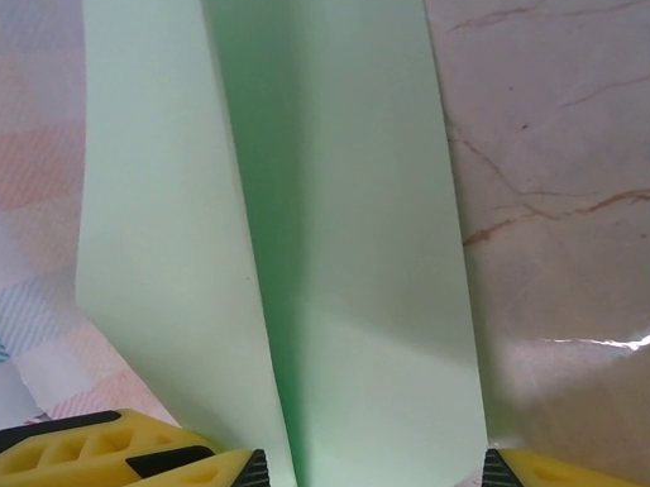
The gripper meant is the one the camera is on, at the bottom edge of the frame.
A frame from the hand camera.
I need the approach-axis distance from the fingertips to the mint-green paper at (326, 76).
About 0.027 m, forward only.
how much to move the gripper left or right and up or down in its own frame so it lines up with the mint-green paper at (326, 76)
Go 0.009 m to the left and 0.067 m up.
